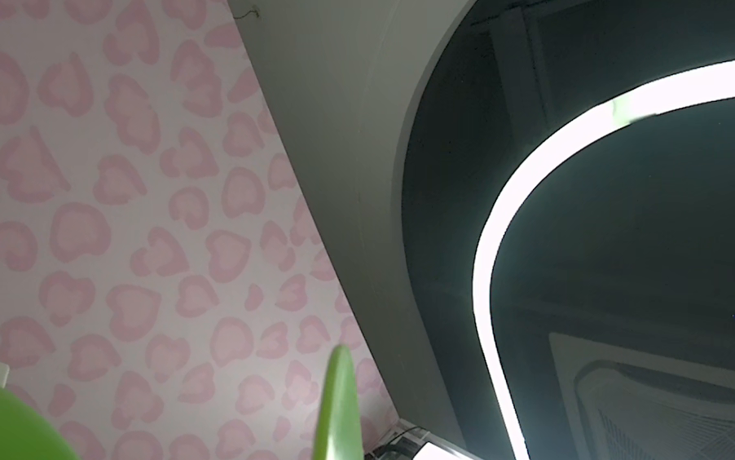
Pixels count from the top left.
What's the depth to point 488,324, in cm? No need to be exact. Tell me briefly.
Approximately 248cm.

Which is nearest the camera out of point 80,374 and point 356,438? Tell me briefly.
It looks like point 356,438 is nearer.

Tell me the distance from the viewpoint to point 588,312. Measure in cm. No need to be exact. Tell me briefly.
I'd say 227cm.

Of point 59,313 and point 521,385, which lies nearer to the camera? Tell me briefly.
Point 59,313.

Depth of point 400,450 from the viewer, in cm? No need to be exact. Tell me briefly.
About 91cm from the camera.

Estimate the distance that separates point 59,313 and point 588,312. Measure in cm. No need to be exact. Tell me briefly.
I get 207cm.

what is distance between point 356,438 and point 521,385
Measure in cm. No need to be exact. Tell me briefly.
roughly 276cm

